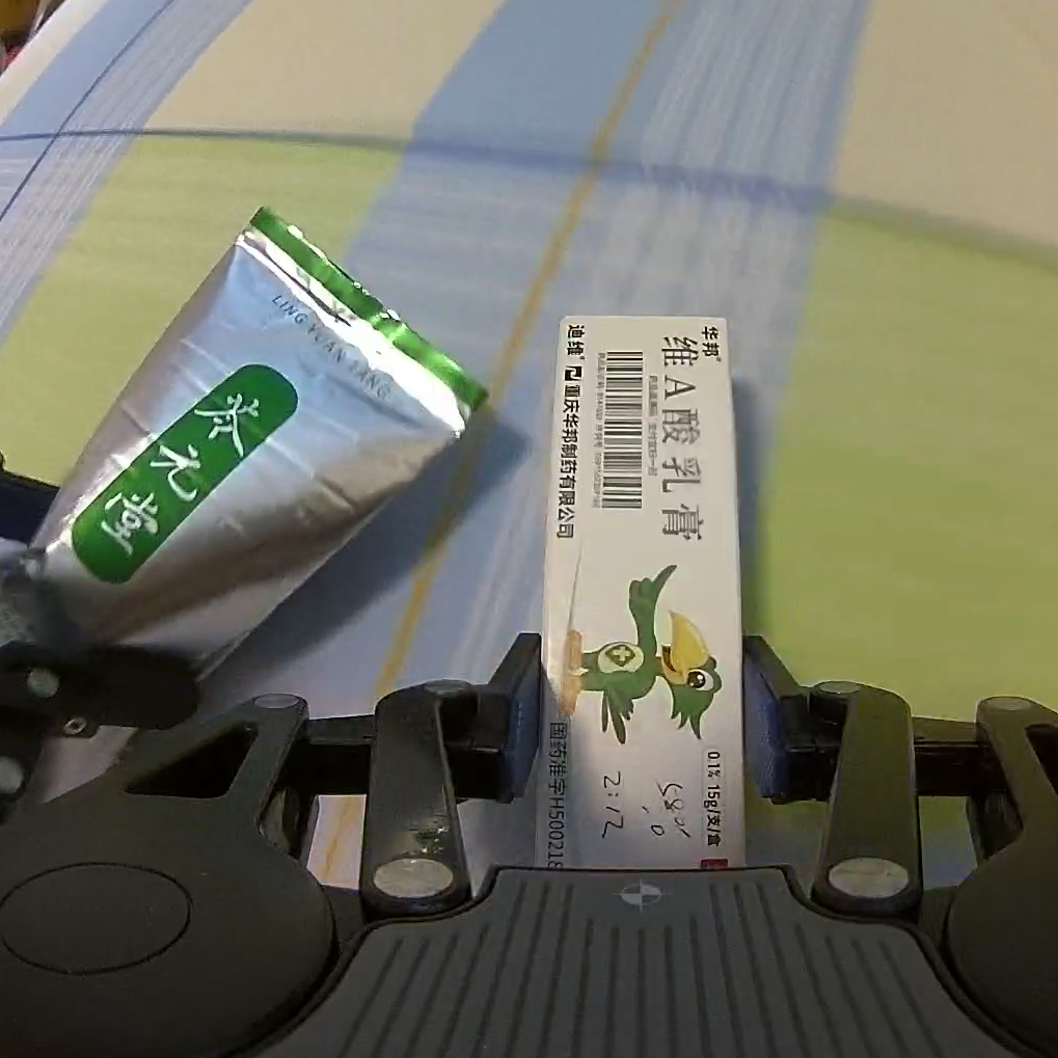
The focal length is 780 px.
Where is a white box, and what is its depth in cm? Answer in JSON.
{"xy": [644, 759], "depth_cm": 11.9}
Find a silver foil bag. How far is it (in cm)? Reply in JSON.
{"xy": [287, 403], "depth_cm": 15.2}
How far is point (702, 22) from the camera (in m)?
0.262
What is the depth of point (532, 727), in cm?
11.4
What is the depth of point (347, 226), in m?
0.231
